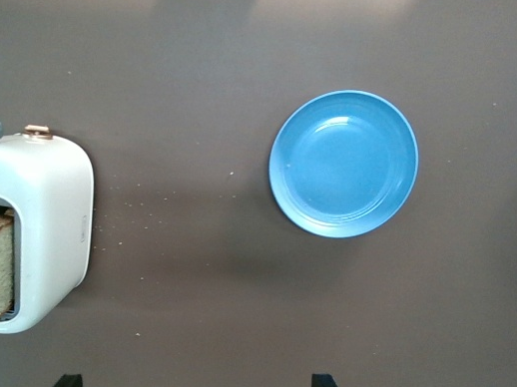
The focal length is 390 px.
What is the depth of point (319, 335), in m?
0.624
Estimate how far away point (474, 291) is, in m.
0.593
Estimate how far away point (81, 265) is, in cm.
55.6
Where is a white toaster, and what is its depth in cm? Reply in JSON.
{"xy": [34, 173], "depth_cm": 40.6}
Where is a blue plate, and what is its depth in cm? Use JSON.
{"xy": [342, 166], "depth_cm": 53.9}
